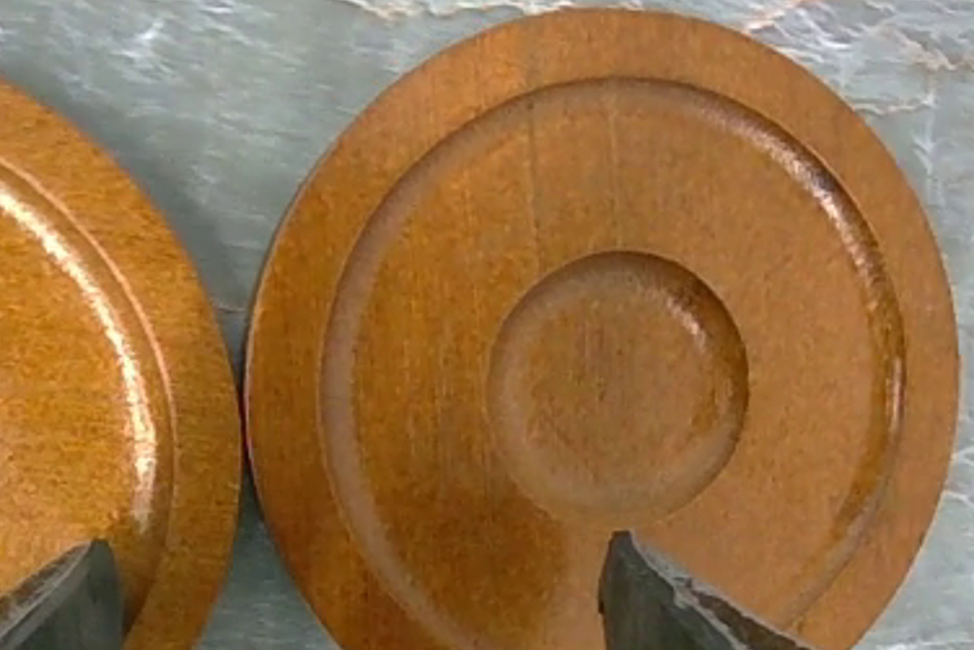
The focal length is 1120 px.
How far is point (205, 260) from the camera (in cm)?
16.1
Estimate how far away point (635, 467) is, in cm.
16.8
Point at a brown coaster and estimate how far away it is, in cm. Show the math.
Location: (602, 327)
Edge pixels: (273, 529), (922, 216)
Apparent size = √((922 - 273)² + (529 - 216)²) = 721 px
Real size ≈ 10.9 cm
Distance from the camera = focal length · real size / apparent size = 1120 · 10.9 / 721 = 16.9 cm
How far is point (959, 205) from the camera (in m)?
0.18
